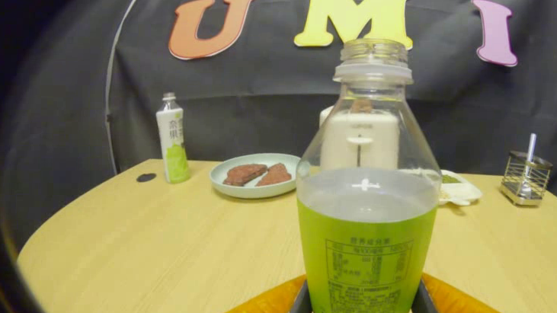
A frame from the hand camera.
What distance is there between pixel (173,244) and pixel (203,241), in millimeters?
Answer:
Roughly 47 mm in a straight line.
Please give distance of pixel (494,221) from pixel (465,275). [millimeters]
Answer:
Straight line: 170 mm.
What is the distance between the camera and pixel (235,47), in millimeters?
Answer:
It's about 625 mm away.
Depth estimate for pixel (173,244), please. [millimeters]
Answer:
Pixel (173,244) sits about 287 mm away.
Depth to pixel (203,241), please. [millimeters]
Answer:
Approximately 294 mm.
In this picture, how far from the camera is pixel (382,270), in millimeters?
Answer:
The camera is 76 mm from pixel (382,270).
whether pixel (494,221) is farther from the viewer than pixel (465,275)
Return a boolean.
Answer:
true
